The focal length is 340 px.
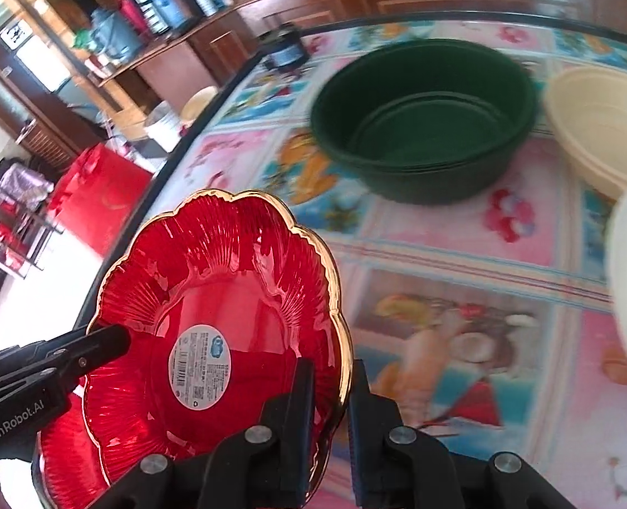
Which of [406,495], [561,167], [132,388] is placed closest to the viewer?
[406,495]

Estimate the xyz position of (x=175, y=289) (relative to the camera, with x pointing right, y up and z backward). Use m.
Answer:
(-0.079, -0.019, -0.184)

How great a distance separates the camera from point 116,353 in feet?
0.531

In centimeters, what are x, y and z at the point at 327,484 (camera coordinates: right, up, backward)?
(0.7, -13.7, -17.2)

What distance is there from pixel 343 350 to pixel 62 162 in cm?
440.6

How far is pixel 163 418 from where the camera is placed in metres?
0.160

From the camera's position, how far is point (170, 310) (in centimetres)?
18.3

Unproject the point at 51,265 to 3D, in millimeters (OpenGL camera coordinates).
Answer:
(-2164, -44, -2233)

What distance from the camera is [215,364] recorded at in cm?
15.6

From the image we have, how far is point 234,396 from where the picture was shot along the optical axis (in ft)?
0.477

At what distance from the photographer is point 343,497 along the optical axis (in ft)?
0.541

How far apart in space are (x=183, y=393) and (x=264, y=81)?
44.9 cm

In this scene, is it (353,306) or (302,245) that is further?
(353,306)

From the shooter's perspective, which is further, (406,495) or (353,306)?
(353,306)

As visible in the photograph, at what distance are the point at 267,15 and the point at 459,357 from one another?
1378mm

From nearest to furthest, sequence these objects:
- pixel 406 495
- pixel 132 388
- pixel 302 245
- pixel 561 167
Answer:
pixel 406 495 < pixel 302 245 < pixel 132 388 < pixel 561 167

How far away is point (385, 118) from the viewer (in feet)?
0.997

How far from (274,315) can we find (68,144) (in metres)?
3.903

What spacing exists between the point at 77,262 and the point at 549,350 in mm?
2562

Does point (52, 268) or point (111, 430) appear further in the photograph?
point (52, 268)

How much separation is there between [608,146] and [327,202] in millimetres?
255

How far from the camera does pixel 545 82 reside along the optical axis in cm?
26.1

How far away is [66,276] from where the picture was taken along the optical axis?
1978 millimetres
